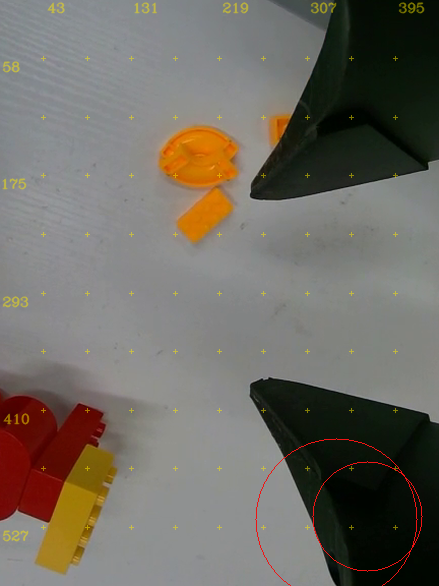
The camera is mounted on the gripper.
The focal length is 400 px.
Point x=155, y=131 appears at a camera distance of 21.4 cm.
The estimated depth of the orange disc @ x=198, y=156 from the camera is 21.5 cm.
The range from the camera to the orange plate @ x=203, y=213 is 22.8 cm.
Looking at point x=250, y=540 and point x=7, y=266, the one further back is point x=250, y=540.
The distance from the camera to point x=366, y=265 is 26.9 cm.
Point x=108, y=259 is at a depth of 23.7 cm.
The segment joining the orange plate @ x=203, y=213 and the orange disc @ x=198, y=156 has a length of 3.2 cm.
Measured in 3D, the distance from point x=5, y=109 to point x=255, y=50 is 13.4 cm.
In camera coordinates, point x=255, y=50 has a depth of 20.6 cm.
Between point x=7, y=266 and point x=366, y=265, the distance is 22.6 cm.
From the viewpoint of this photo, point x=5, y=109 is 19.8 cm away.
